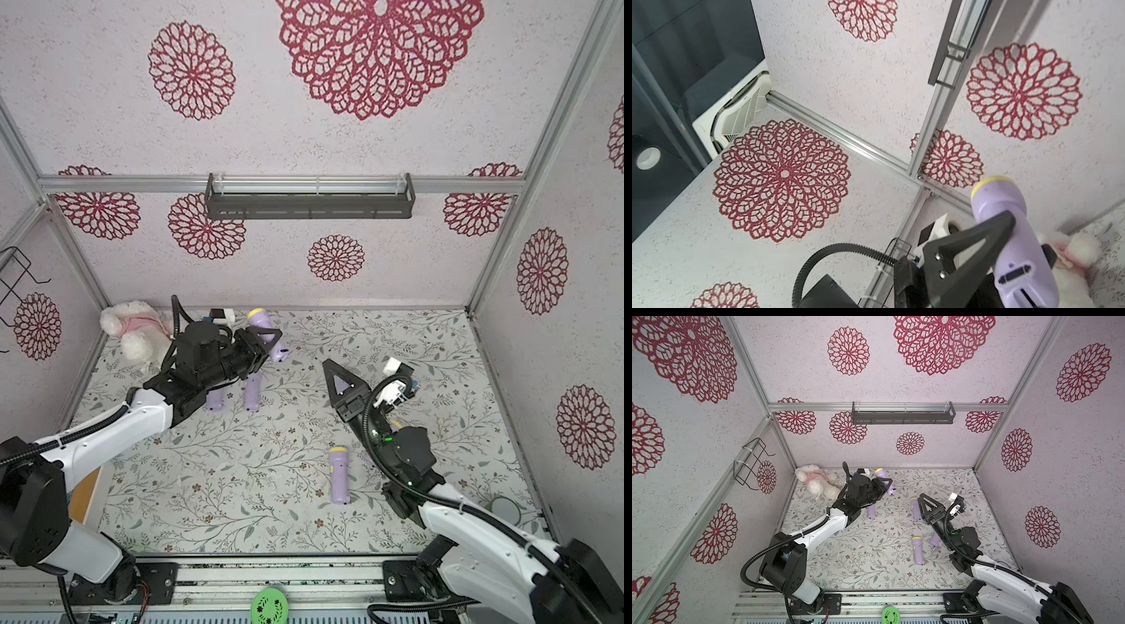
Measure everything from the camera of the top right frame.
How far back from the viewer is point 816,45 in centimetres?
78.9

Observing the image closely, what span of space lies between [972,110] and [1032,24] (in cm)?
20.9

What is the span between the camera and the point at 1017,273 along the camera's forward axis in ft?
0.604

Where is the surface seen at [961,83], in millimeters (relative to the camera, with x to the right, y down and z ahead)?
(172, -135, 657)

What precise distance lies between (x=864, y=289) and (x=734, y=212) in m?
0.396

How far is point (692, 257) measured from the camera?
0.771 m

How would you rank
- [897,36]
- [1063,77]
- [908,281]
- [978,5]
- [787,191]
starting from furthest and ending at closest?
[787,191] → [897,36] → [1063,77] → [978,5] → [908,281]

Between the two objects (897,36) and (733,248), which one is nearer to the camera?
(897,36)

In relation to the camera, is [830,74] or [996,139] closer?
[996,139]

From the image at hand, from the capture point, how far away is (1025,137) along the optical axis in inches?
26.24

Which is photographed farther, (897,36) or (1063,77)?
(897,36)

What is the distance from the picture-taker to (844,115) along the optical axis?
938 millimetres

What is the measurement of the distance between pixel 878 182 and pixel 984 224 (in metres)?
0.716

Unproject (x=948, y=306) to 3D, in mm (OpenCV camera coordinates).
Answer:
(46, 93, 199)

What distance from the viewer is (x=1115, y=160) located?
0.594 metres

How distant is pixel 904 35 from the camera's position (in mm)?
647

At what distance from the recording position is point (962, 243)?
234 mm

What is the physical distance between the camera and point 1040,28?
51.5 centimetres

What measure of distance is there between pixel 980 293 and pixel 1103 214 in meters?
0.639

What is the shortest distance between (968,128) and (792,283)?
21.61 inches

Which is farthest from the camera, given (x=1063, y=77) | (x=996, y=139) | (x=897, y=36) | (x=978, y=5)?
(x=996, y=139)

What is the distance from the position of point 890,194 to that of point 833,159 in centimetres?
20.2

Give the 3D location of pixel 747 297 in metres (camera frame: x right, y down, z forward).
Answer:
(-0.313, 0.320, 0.738)
